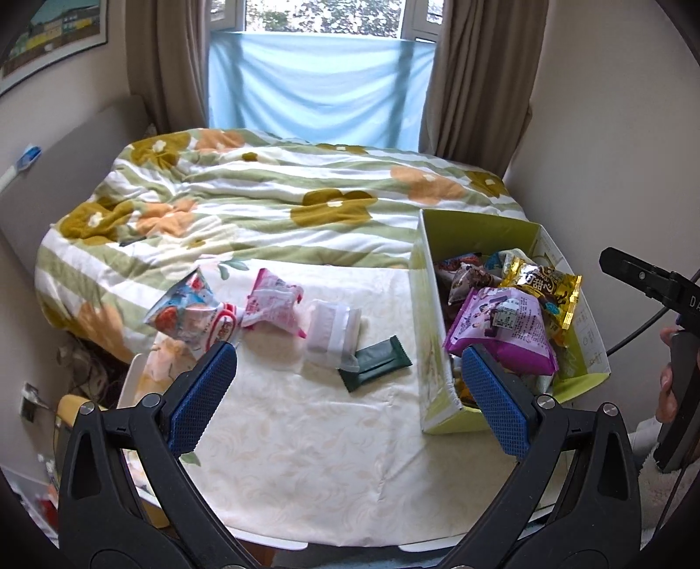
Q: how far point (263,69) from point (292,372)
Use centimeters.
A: Looks like 150.7cm.
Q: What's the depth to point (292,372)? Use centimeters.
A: About 33.4cm from the camera.
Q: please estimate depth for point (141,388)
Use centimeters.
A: Depth: 27.0cm.
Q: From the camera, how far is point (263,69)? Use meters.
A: That's 1.122m.
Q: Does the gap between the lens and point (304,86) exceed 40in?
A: yes
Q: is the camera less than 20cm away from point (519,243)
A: no
